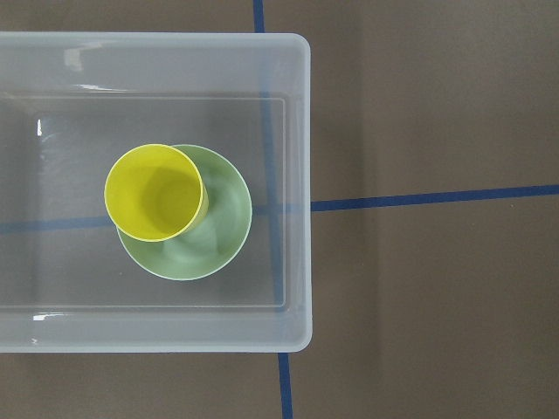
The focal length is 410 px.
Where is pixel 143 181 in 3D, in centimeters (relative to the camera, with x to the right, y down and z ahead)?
(-12.3, -2.8, 36.7)

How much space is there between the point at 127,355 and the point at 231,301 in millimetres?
112

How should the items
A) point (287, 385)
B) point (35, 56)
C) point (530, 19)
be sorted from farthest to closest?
point (530, 19)
point (287, 385)
point (35, 56)

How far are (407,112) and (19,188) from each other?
39.8 centimetres

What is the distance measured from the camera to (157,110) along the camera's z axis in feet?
1.350

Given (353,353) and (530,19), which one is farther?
(530,19)

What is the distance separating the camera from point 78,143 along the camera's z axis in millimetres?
407

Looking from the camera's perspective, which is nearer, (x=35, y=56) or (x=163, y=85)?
(x=35, y=56)

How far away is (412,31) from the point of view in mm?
423

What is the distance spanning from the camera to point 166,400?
15.40 inches

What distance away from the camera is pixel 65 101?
410 mm

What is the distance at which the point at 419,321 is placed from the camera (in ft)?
1.317

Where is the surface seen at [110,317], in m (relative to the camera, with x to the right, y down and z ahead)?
(-0.165, 0.102, 0.394)

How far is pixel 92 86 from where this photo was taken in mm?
404

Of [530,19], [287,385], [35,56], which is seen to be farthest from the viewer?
[530,19]

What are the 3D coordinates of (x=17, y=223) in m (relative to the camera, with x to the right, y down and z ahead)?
(-0.260, 0.012, 0.400)

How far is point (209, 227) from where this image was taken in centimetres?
40.1

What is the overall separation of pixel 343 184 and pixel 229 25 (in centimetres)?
20.2

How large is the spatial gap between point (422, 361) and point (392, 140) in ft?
0.727

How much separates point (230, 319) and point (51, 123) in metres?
0.265

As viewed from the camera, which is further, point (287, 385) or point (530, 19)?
point (530, 19)

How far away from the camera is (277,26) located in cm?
42.1

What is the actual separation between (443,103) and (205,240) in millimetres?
279
